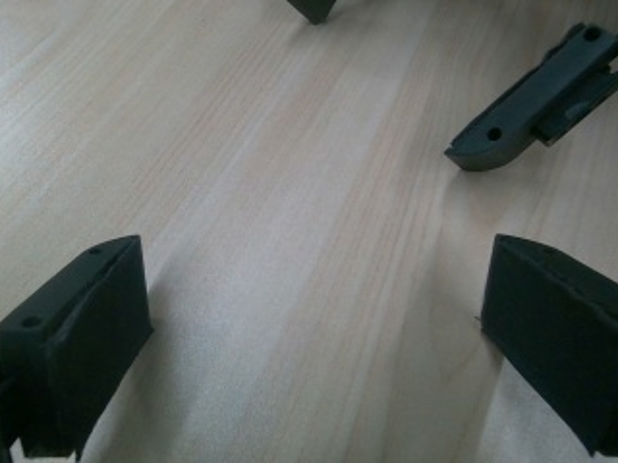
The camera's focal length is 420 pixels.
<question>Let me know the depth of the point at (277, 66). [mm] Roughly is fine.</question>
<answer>About 144 millimetres.</answer>
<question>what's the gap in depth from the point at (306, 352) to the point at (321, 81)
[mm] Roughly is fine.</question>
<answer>About 43 millimetres.</answer>
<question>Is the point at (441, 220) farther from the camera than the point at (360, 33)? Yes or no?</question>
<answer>No.</answer>
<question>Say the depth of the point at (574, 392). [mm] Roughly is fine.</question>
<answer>About 71 millimetres.</answer>
